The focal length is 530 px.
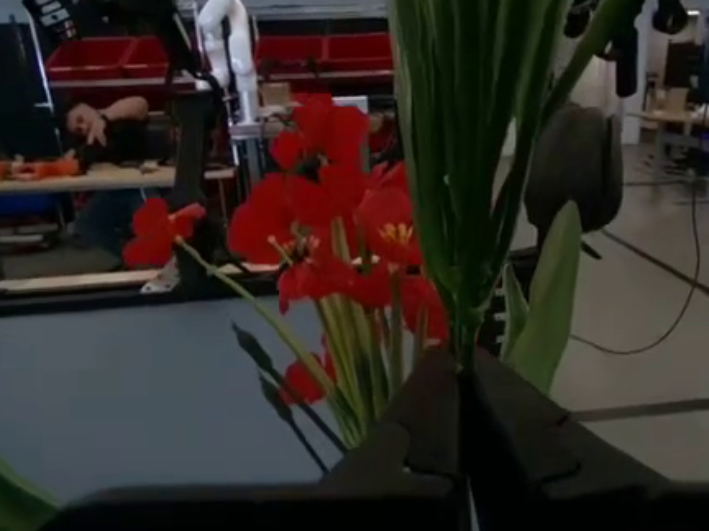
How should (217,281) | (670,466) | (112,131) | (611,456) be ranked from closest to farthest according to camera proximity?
(611,456) → (217,281) → (670,466) → (112,131)

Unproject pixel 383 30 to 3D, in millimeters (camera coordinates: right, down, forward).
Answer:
(250, -1985, 4505)

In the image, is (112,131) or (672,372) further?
(112,131)

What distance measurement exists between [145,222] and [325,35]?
181.98 inches

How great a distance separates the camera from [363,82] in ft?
14.310

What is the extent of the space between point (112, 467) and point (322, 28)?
14.772ft

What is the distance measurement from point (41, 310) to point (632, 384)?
6.440 feet

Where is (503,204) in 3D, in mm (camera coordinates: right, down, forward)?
(29, -12, 100)

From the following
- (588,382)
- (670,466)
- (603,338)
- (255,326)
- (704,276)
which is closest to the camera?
(255,326)

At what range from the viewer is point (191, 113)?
37.30 inches

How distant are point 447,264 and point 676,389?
2234mm

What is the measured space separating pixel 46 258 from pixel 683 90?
5.827 m

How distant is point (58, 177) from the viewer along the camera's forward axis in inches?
117.64

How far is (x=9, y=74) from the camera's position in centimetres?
442.9

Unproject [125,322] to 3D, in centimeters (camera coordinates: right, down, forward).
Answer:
(-33.5, 8.4, 82.2)

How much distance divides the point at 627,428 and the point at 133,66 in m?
4.175

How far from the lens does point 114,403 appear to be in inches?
23.92

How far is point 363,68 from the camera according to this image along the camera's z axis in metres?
4.458

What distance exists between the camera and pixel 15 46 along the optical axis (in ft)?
14.435

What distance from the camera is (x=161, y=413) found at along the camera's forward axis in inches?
22.72

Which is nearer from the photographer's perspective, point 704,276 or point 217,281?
point 217,281

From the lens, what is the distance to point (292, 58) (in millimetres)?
4405

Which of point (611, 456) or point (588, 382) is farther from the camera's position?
point (588, 382)
